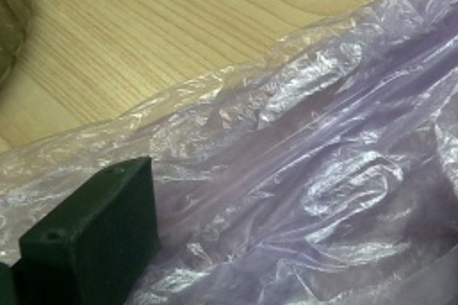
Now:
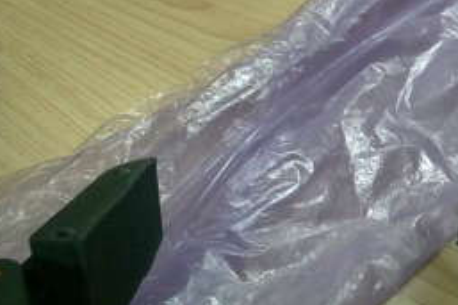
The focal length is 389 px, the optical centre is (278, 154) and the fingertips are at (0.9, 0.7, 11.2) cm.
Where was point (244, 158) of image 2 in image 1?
[322, 157]
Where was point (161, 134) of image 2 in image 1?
[228, 116]
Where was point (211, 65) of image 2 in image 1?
[287, 42]
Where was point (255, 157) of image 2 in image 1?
[335, 157]
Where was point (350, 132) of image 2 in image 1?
[443, 137]
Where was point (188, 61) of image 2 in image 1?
[270, 35]
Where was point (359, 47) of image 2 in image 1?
[454, 39]
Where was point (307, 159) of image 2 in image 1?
[395, 165]
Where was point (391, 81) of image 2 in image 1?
out of view
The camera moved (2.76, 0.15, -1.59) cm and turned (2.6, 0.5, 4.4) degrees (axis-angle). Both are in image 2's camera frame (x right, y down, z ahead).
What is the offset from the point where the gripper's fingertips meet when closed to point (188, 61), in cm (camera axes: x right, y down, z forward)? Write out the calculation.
Match in image 1: (270, 35)
Lens distortion: small
Without the rotation = (270, 35) rotated by (-2.6, -0.5, -4.4) degrees = (258, 55)
Disparity in x = 258 - 188 = 70 px
Pixels from centre = 258 - 278 = -20 px
Depth = (focal length * move right - pixels from centre * move ahead) / disparity = (389 * 2.76 - (-20) * (-1.59)) / 70 = (1073.64 - 31.8) / 70 = 1041.84 / 70 = 14.9 cm
Right of the camera = (x - centre x) * depth / focal length = (188 - 278) * 14.9 / 389 = -3.4 cm
Down from the camera = (y - centre y) * depth / focal length = (61 - 154) * 14.9 / 389 = -3.6 cm
From the fingertips = (right, down, depth) - fingertips = (-3.4, -3.6, 14.9) - (0.9, 0.7, 11.2) = (-4.3, -4.3, 3.7) cm
Between the fingers? no
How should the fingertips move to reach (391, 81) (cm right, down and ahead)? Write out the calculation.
Match in image 1: out of view, so can't triangulate
Depth: about 14.3 cm
Right of the camera = (x - centre x) * depth / focal length = (391 - 278) * 14.3 / 389 = 4.2 cm
Down from the camera = (y - centre y) * depth / focal length = (81 - 154) * 14.3 / 389 = -2.7 cm
From the fingertips = (right, down, depth) - fingertips = (4.2, -2.7, 14.3) - (0.9, 0.7, 11.2) = (3.3, -3.4, 3.1) cm
Between the fingers? no
